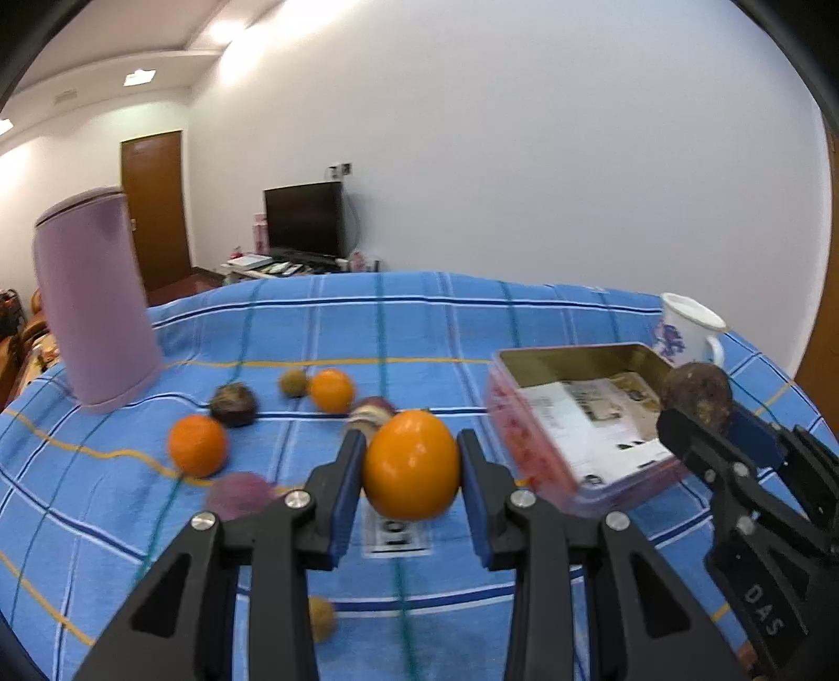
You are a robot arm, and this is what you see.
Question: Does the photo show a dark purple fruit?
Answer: yes

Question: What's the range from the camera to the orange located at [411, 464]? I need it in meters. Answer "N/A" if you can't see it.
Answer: 0.097

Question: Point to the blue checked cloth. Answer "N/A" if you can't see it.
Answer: [367, 325]

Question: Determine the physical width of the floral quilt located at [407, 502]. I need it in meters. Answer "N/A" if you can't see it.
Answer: N/A

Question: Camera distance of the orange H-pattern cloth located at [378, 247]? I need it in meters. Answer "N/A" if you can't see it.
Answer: N/A

